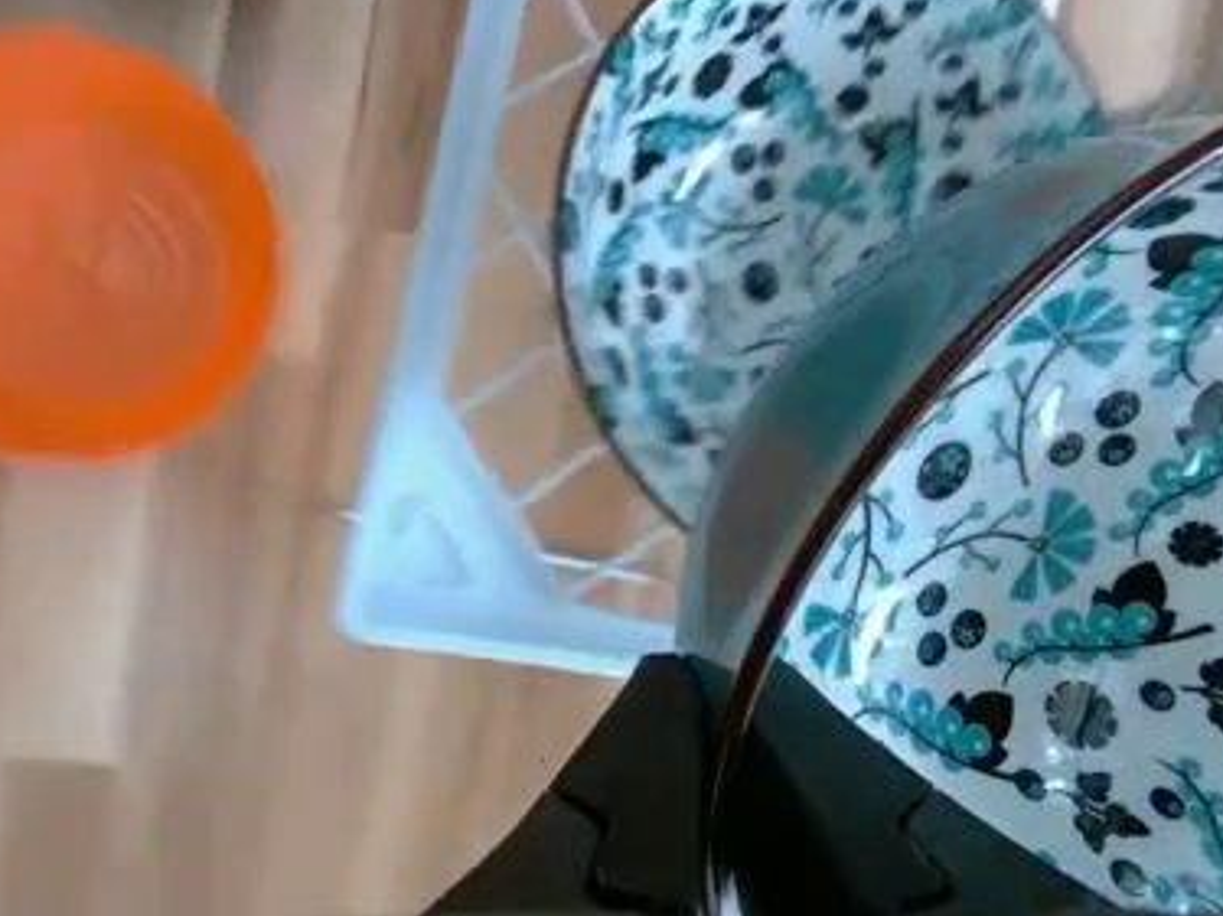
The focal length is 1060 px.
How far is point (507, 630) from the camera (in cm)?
23.8
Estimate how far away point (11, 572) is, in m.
0.34
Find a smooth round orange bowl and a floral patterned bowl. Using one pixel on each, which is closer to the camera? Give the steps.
Smooth round orange bowl: at (44, 220), depth ≈ 32.8 cm
Floral patterned bowl: at (833, 73), depth ≈ 21.3 cm
Compare the depths: 21.3 < 32.8
Closer to the camera: floral patterned bowl
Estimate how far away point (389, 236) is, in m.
0.37
